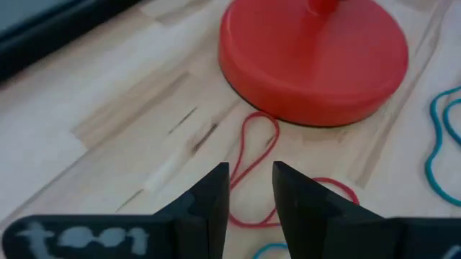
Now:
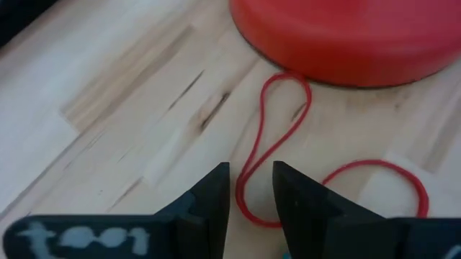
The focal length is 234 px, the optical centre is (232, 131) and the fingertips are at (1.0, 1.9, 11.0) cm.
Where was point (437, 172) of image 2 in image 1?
[366, 188]
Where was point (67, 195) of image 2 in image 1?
[74, 201]
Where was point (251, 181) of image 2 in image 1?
[234, 192]
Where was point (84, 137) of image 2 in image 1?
[92, 153]
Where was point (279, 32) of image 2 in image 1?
[255, 84]
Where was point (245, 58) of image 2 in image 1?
[229, 99]
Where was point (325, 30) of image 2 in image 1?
[288, 85]
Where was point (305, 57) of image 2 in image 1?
[274, 103]
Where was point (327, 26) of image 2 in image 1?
[289, 83]
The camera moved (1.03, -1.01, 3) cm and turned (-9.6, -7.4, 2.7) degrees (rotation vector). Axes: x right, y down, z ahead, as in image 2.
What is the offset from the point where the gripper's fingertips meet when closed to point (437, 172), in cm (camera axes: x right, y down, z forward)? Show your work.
Match in image 1: (366, 188)
Lens distortion: small
Without the rotation = (366, 188) rotated by (9.6, 7.4, -2.7) degrees = (407, 143)
Shift in x = 407 - 437 = -30 px
Pixels from centre = 407 - 232 = 175 px
Depth = (focal length * move right - pixels from centre * move ahead) / shift = (234 * 1.03 - 175 * 3) / (-30) = (241.02 - 525) / (-30) = -283.98 / (-30) = 9.5 cm
Right of the camera = (x - centre x) * depth / focal length = (437 - 232) * 9.5 / 234 = 8.3 cm
Down from the camera = (y - centre y) * depth / focal length = (172 - 131) * 9.5 / 234 = 1.7 cm
Offset = (right, down, depth) - fingertips = (8.3, 1.7, 9.5) - (1.0, 1.9, 11.0) = (7.3, -0.2, -1.5) cm
Would the fingertips close on that exact spot? no
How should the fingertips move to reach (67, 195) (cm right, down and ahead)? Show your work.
Match in image 1: (74, 201)
Lens distortion: small
Without the rotation = (74, 201) rotated by (9.6, 7.4, -2.7) degrees = (121, 162)
Shift in x = 121 - 67 = 54 px
Pixels from centre = 121 - 232 = -111 px
Depth = (focal length * move right - pixels from centre * move ahead) / shift = (234 * 1.03 - (-111) * 3) / 54 = (241.02 - (-333)) / 54 = 574.02 / 54 = 10.6 cm
Right of the camera = (x - centre x) * depth / focal length = (67 - 232) * 10.6 / 234 = -7.5 cm
Down from the camera = (y - centre y) * depth / focal length = (195 - 131) * 10.6 / 234 = 2.9 cm
Offset = (right, down, depth) - fingertips = (-7.5, 2.9, 10.6) - (1.0, 1.9, 11.0) = (-8.5, 1.0, -0.4) cm
Would the fingertips close on that exact spot? no
